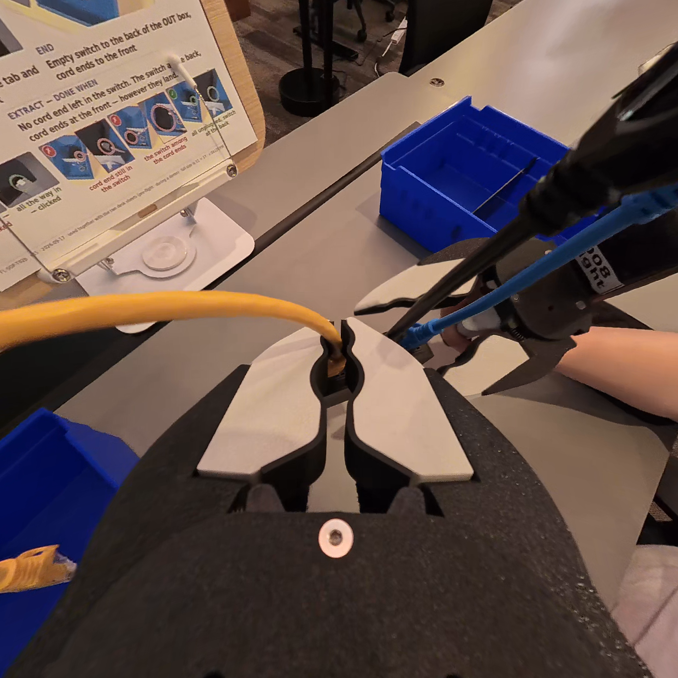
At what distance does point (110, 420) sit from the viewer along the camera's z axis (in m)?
0.34

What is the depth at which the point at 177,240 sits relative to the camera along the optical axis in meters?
0.43

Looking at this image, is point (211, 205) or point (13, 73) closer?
point (13, 73)

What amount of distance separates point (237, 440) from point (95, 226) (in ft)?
0.99

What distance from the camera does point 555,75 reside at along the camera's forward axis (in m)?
0.72

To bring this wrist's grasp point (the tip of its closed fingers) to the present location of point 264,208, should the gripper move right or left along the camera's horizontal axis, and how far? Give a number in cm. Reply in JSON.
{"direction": "left", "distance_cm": 12.5}

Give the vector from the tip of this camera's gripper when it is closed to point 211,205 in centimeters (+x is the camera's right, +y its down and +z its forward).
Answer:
(-21.0, -21.3, 32.7)

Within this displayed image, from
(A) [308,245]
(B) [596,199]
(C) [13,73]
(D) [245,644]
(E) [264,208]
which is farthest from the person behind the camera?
(E) [264,208]

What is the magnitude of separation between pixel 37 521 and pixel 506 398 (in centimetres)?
53.6

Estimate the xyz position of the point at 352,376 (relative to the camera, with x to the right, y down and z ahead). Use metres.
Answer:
(0.005, 0.013, 0.100)

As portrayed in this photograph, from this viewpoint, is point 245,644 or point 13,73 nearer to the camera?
point 245,644

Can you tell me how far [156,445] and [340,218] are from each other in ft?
1.53

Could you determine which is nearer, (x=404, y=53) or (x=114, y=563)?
(x=114, y=563)

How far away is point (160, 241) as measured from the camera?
16.81 inches

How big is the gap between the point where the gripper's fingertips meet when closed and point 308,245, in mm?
338

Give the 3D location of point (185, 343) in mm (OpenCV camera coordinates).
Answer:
(-203, 6, 376)

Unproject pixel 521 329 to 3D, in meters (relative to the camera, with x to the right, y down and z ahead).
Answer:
(0.124, -0.006, 0.193)

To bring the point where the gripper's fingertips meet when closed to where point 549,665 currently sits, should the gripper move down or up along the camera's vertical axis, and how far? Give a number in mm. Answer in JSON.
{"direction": "down", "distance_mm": 51}

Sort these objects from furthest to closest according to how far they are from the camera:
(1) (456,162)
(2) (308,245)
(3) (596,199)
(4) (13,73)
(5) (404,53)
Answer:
(5) (404,53), (1) (456,162), (2) (308,245), (4) (13,73), (3) (596,199)

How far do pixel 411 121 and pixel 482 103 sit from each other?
22.5 centimetres

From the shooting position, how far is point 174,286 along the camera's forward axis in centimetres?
40.6

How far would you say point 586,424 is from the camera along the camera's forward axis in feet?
1.15

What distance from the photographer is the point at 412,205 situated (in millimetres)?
407

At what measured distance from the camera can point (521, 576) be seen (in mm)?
46

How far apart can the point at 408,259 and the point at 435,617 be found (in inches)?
17.51

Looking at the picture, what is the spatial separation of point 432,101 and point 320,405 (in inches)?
30.79

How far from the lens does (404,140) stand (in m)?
0.40
